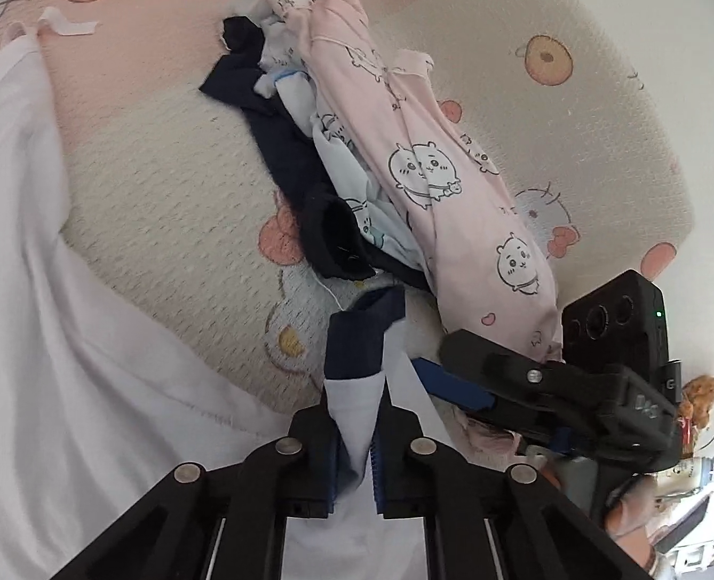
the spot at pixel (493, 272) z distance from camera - 7.7 inches.
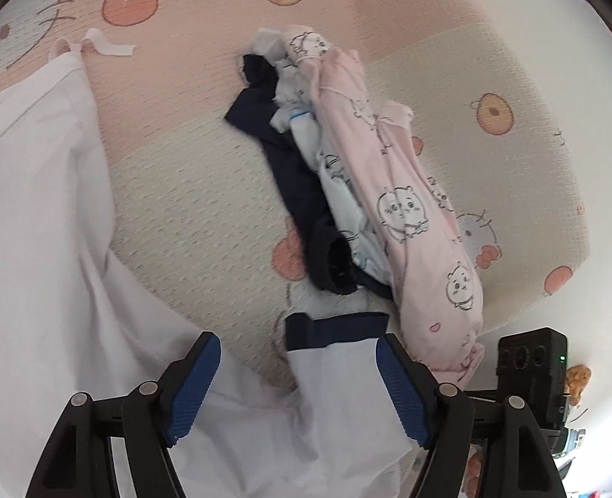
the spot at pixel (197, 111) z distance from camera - 6.6 inches.
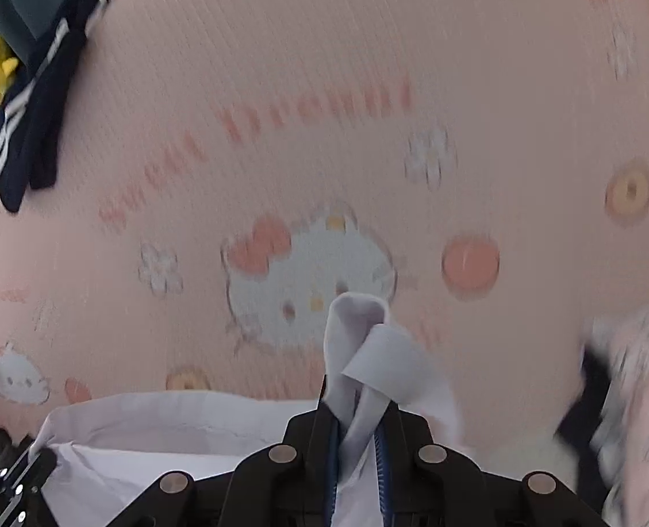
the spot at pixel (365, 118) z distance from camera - 12.5 inches.
